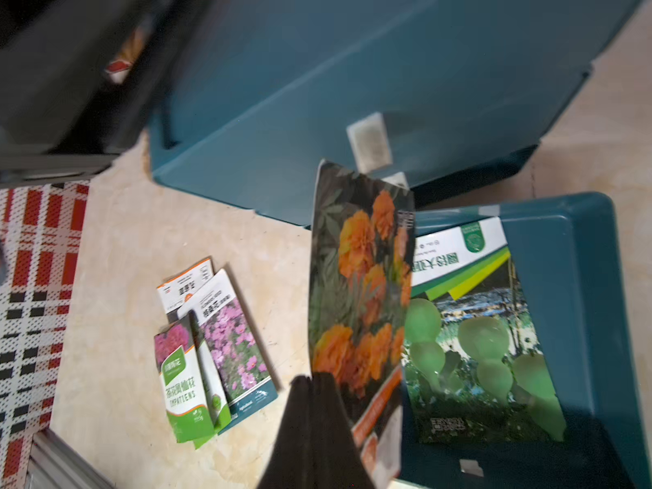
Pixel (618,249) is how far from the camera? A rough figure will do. 0.19 m.
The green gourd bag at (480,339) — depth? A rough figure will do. 0.26 m.
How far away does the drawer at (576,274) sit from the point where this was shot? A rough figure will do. 0.24 m.
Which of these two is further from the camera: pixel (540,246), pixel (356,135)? Pixel (540,246).
